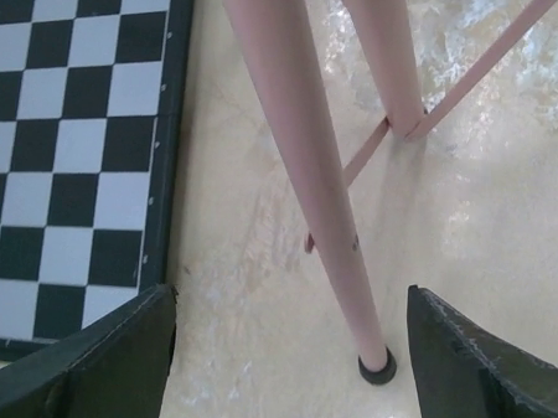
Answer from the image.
Q: Report the distance the black-and-white chessboard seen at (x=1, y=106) lies ahead of the fingertips along the gripper's heading.
A: About 22cm
Q: distance left right from fingers to the black-and-white chessboard?
A: Left by 21cm
